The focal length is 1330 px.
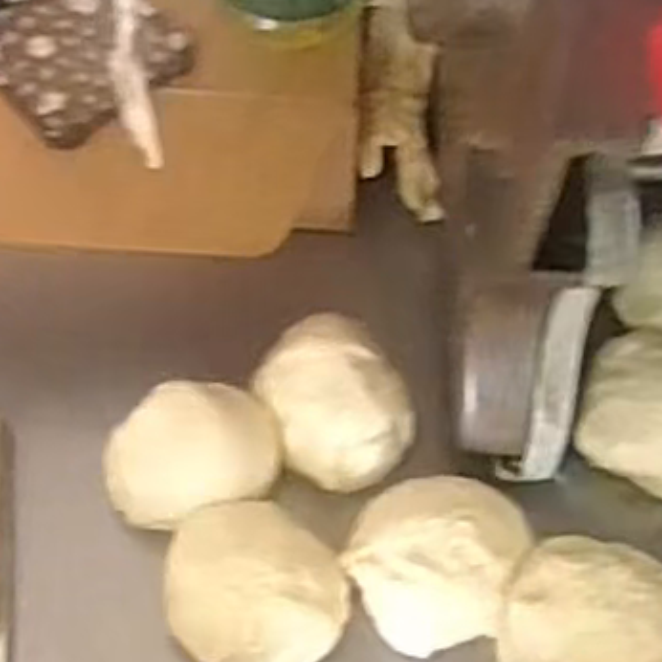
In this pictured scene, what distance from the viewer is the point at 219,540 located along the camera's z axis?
52.3 centimetres

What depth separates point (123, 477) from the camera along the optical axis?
559 mm

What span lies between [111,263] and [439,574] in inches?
8.91

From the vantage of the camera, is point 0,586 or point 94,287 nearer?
point 0,586

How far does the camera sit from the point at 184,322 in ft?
2.049

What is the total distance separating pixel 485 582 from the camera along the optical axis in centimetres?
52.4

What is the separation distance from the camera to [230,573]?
1.698ft

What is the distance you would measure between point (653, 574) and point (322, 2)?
0.275 metres

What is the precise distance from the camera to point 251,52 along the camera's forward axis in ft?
1.943

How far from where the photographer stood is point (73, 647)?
21.37 inches

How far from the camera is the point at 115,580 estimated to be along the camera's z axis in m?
0.562

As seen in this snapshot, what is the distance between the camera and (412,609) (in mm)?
530

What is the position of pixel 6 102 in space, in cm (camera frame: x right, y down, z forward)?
(-13.7, -9.6, 56.8)

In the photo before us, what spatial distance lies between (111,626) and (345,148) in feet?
0.751

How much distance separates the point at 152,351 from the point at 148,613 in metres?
0.130

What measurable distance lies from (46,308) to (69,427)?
0.062 meters

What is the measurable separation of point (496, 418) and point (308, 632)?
113mm

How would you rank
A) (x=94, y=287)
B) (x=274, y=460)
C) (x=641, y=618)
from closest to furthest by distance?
(x=641, y=618) < (x=274, y=460) < (x=94, y=287)

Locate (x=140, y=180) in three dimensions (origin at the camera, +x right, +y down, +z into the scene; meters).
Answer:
(-0.079, -0.062, 0.558)

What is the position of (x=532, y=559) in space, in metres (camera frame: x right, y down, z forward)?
(0.082, 0.093, 0.534)

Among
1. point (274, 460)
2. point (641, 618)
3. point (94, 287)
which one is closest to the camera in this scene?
point (641, 618)

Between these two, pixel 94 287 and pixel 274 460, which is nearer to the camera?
pixel 274 460
